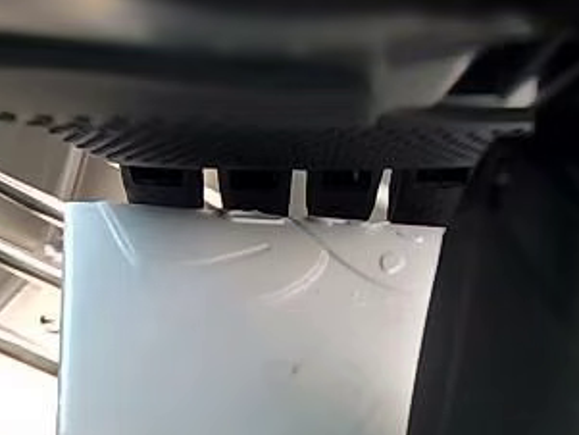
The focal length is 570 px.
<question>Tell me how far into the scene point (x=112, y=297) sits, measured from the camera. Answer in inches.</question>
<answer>3 in</answer>
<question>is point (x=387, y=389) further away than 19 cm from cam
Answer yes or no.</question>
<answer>no</answer>
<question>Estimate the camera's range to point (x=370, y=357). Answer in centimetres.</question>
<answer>9 cm</answer>
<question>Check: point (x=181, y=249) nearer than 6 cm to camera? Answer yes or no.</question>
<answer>no</answer>
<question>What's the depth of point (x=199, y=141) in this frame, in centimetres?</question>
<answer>7 cm</answer>
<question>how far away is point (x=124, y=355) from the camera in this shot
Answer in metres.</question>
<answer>0.08 m</answer>
